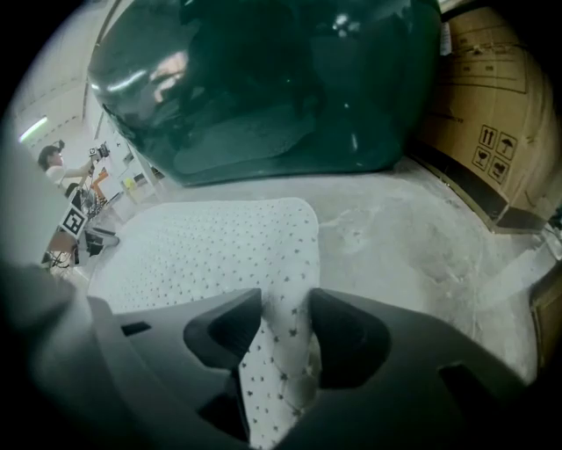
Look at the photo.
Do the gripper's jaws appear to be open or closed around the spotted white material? Nearly closed.
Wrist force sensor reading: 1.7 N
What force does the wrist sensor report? 1.7 N
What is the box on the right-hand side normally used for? It is normally used for packing, storing or shipping goods.
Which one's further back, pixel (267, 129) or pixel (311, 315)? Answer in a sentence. I'd go with pixel (267, 129).
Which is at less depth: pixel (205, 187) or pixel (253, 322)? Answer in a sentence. Pixel (253, 322) is closer to the camera.
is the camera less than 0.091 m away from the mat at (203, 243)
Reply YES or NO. NO
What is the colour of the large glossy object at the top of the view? The large glossy object is dark green.
